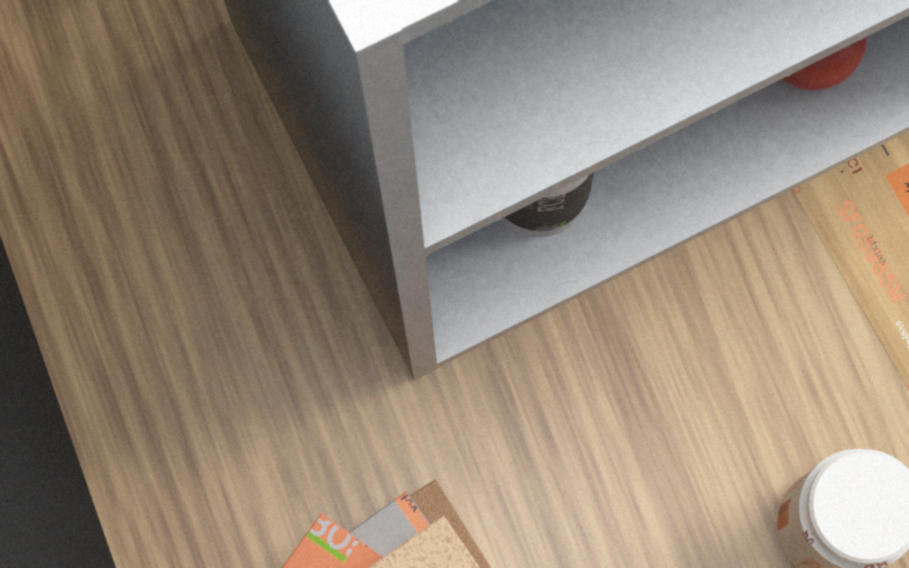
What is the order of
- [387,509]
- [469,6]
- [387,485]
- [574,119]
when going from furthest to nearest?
1. [387,485]
2. [387,509]
3. [574,119]
4. [469,6]

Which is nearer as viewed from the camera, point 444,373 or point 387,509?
point 387,509

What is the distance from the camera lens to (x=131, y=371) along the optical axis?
4.028 feet

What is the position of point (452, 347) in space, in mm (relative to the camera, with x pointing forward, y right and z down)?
(1212, -1, 36)

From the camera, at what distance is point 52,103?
126.2 centimetres

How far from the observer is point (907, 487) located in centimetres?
109.7

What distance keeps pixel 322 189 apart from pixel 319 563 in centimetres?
23.7

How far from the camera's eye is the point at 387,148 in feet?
2.451

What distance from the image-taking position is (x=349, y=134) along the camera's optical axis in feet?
2.664

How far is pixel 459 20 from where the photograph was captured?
94.4 centimetres

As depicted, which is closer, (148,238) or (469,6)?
(469,6)

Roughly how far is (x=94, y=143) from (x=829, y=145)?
1.414ft

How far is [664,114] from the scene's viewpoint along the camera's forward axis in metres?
0.934

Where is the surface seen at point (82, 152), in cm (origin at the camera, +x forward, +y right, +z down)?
(125.5, -21.9, -7.8)

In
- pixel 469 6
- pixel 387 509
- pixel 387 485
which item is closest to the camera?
pixel 469 6

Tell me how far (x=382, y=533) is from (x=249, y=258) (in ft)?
0.668

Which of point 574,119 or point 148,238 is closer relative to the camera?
point 574,119

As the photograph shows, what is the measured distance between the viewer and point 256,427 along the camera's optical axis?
4.003 ft

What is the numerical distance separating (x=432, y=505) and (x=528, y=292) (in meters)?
0.138

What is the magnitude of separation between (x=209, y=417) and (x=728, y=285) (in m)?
0.310

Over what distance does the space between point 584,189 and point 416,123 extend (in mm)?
245

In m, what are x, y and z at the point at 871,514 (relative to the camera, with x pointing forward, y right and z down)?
(1.094, 0.214, 0.119)

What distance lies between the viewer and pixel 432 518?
116.9 centimetres
